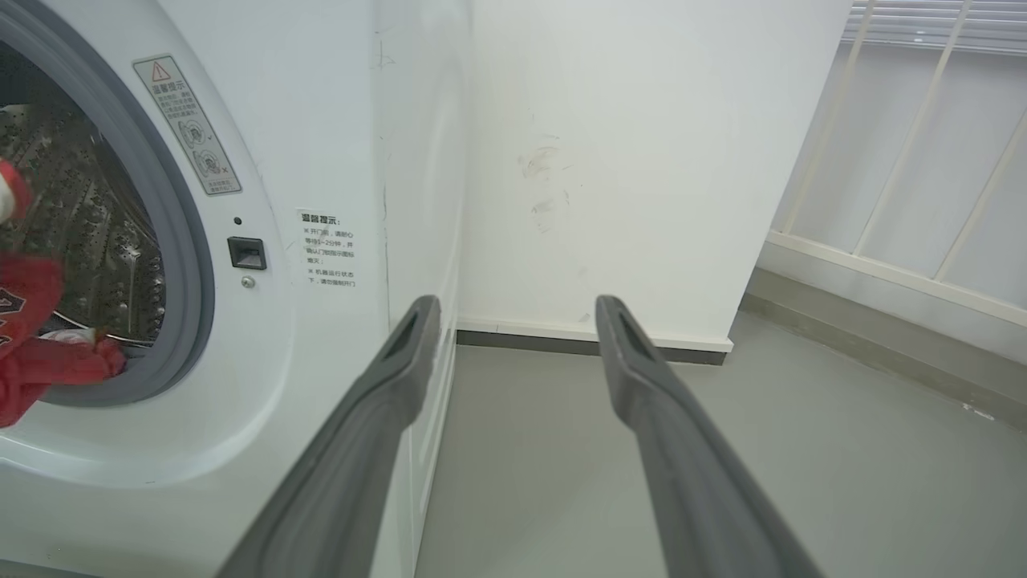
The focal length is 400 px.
Is the small printed notice wider than what fits between fingers that open to 1.8 cm? -> Yes.
The warning sticker is fixed in place; which horizontal direction should the small printed notice be shifted to reach it? -> Left.
Where is the dark baseboard near (x=468, y=338) relative to the warning sticker in the image, left or right? -> Right.
Which is true of the dark baseboard near (x=468, y=338) compared with the warning sticker: it is farther from the camera, or it is closer to the camera? -> Farther.
To land on the dark baseboard near (x=468, y=338), should the warning sticker move up or down on screen? -> Down.
Which way, up or down in the image, would the small printed notice have to slide to end up at the warning sticker? -> Up.
